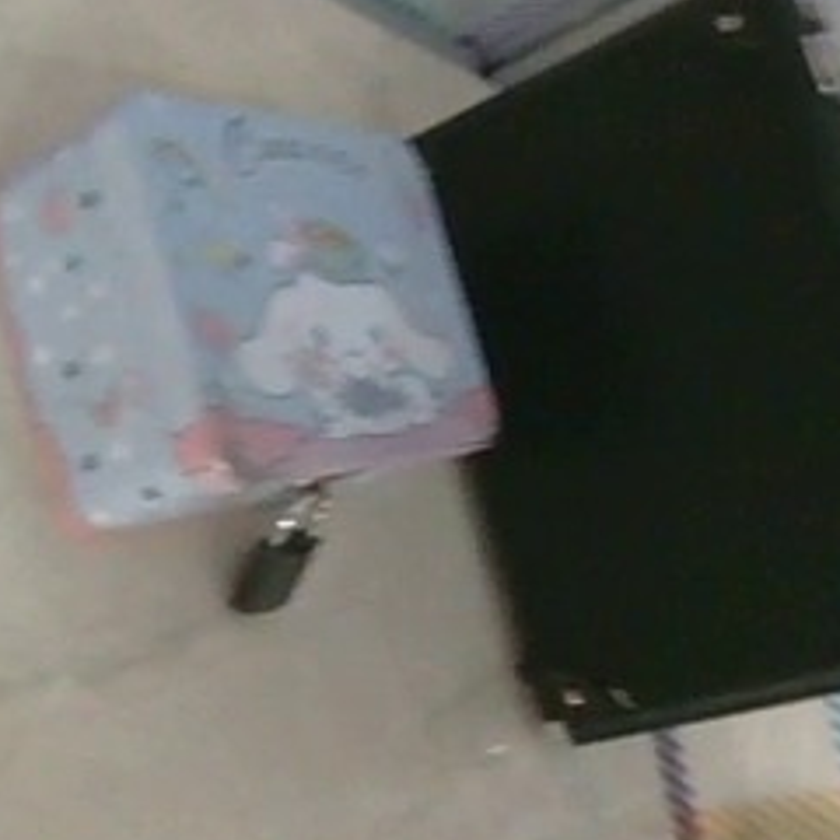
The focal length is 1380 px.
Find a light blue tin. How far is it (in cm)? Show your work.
Pixel: (236, 344)
Endpoints: (192, 100), (277, 490)
Size in the image = sqrt((277 - 192)^2 + (490 - 100)^2) = 399 px
True size ≈ 13.0 cm
Depth = focal length * true size / size in the image = 1380 * 13.0 / 399 = 45.0 cm
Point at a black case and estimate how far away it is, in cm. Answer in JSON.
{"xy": [719, 355], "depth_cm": 57.2}
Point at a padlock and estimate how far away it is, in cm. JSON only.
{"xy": [278, 554], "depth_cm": 49.4}
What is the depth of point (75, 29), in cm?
53.1
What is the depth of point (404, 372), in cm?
50.4
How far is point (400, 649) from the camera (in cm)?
58.0
